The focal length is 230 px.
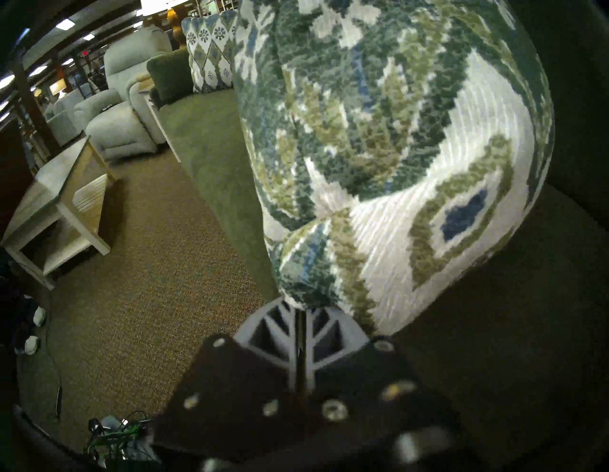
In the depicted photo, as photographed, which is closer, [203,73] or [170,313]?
[170,313]

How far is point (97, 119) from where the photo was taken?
1777 millimetres

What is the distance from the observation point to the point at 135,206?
1.51 meters

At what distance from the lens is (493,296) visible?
24.9 centimetres

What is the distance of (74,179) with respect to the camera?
119.6cm

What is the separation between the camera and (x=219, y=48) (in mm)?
924

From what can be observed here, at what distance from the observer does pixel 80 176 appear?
50.74 inches

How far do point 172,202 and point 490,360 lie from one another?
165.6cm

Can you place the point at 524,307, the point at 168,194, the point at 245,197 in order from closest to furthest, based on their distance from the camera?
the point at 524,307
the point at 245,197
the point at 168,194

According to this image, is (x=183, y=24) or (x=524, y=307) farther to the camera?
(x=183, y=24)

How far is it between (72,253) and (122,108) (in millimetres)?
1353

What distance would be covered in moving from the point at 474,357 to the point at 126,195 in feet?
6.97

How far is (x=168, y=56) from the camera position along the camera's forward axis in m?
1.03

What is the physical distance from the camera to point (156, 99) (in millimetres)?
1175

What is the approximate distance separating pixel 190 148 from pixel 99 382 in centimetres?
99.7

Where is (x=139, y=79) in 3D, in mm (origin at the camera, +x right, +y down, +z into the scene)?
(-1371, -1312, 1663)

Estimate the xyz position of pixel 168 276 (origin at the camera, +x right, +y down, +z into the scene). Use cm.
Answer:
(-63.4, 20.2, 106.0)
